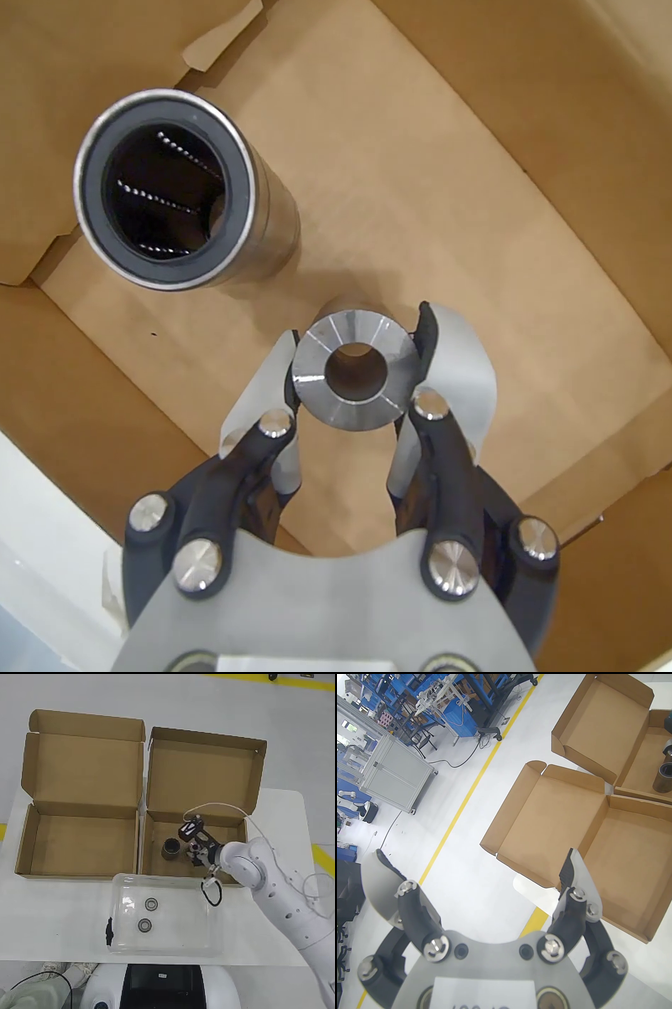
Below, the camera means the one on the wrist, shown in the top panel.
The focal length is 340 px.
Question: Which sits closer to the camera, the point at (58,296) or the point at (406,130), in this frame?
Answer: point at (406,130)

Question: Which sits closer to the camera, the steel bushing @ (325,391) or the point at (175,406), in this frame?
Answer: steel bushing @ (325,391)

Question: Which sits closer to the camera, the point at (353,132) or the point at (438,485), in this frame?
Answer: point at (438,485)

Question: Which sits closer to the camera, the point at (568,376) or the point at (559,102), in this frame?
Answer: point at (559,102)

